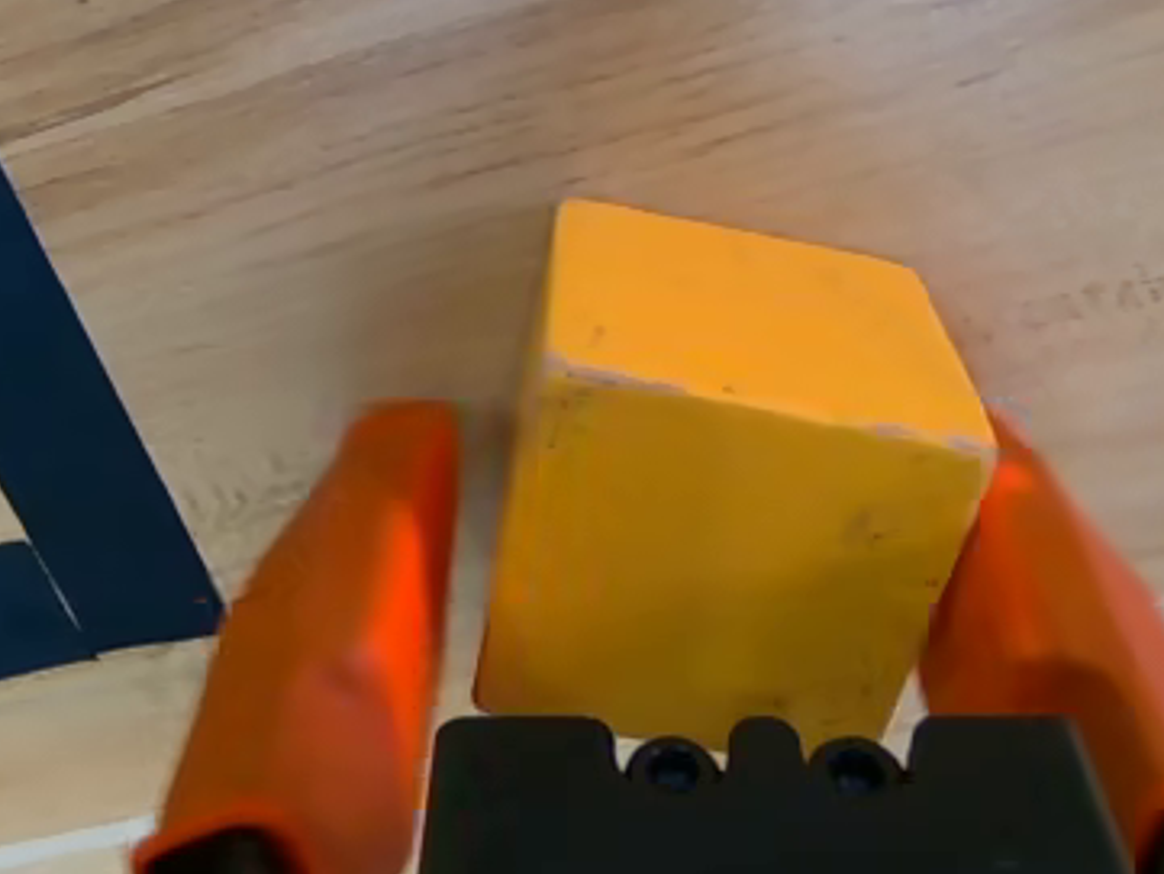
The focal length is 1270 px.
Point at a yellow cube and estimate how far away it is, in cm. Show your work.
Location: (752, 459)
Opposite edges: (512, 450), (962, 535)
Span in the image = √((962 − 512)² + (535 − 450)²) = 458 px
Real span ≈ 4.1 cm
Depth = focal length × real span / span in the image = 1270 × 4.1 / 458 = 11.4 cm
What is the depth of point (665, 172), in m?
0.137
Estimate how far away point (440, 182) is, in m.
0.138
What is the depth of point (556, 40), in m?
0.131
